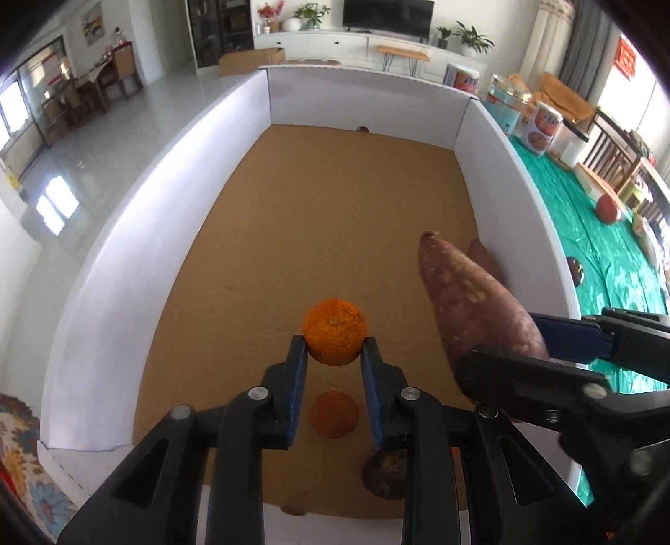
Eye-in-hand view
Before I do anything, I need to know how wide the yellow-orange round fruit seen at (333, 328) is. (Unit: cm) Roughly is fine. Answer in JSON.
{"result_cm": 3}
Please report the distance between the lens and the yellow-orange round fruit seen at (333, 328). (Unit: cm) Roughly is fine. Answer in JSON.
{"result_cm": 11}
